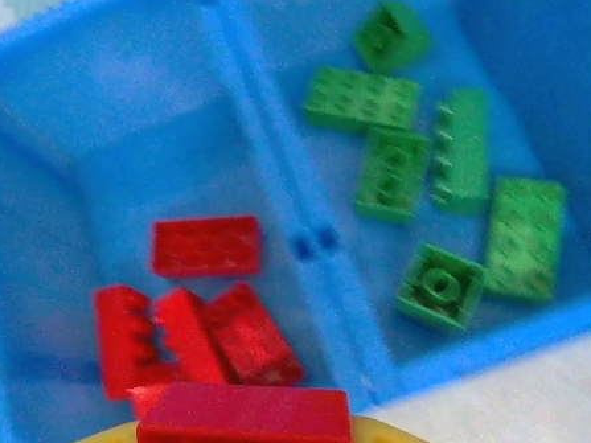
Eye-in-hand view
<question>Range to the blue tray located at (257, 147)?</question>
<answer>I'd say 22.2 cm.</answer>
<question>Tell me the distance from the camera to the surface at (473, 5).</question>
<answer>Roughly 32.4 cm.</answer>
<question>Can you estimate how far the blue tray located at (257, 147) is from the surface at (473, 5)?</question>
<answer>The distance is about 18.5 cm.</answer>
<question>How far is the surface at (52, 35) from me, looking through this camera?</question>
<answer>Looks like 26.4 cm.</answer>
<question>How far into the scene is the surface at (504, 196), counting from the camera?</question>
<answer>Its depth is about 29.2 cm.</answer>
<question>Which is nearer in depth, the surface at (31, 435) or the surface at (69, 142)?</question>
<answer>The surface at (31, 435) is the nearer one.</answer>
